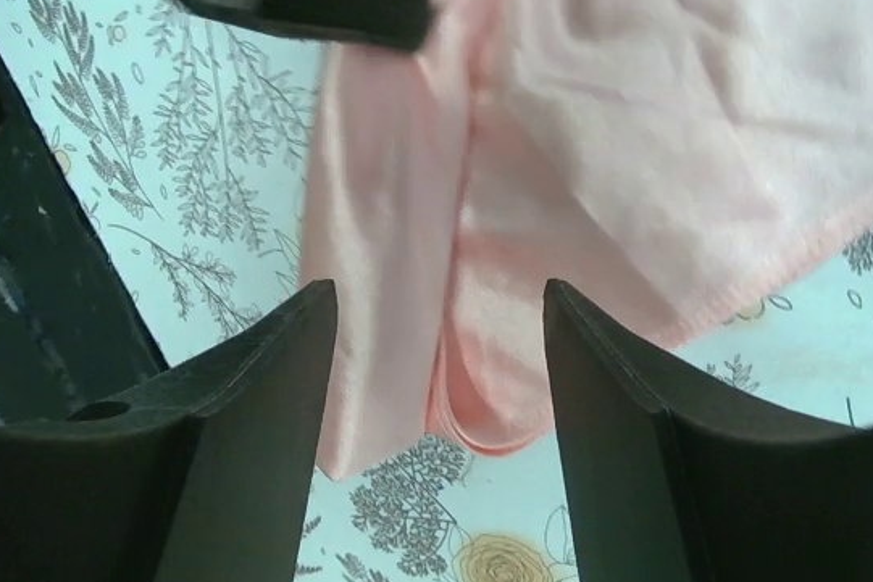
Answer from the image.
Question: Moving forward 4 centimetres along where it's aimed, does the hand stay short of the pink cloth at pixel 686,76? Yes or no?
Answer: yes

Question: How far to the side of the end effector does the pink cloth at pixel 686,76 lie?
Answer: 7.1 centimetres right

